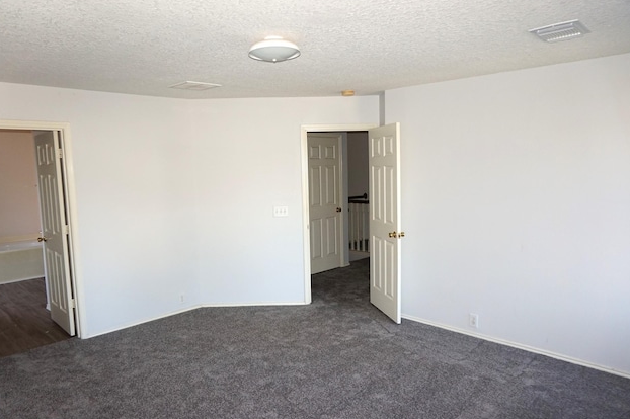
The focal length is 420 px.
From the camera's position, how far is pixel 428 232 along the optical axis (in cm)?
423

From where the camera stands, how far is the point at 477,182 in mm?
3815

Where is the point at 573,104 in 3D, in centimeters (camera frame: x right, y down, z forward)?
(199, -81, 324)

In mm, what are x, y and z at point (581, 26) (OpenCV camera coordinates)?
(1509, -1034, 2378)

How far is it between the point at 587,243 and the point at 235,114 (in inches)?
143

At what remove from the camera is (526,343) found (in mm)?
3650

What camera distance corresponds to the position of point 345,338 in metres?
3.99

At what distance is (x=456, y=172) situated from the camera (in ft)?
13.0

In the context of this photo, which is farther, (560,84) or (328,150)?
(328,150)

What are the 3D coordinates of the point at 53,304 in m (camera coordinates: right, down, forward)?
(-2.88, 1.04, 4.61)

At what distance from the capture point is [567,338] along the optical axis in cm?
342

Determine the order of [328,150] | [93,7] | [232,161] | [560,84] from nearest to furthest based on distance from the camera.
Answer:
[93,7], [560,84], [232,161], [328,150]

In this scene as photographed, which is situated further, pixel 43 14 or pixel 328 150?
pixel 328 150

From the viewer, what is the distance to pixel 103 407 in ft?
9.61

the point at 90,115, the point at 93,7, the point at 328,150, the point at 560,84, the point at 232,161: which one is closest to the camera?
the point at 93,7

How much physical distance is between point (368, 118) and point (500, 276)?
7.20 ft

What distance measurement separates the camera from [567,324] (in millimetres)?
3407

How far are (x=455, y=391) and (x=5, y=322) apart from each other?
478cm

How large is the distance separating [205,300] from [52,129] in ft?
7.93

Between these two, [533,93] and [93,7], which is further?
[533,93]

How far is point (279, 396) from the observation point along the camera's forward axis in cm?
301

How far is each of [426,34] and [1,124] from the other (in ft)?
11.4

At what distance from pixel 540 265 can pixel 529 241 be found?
22cm
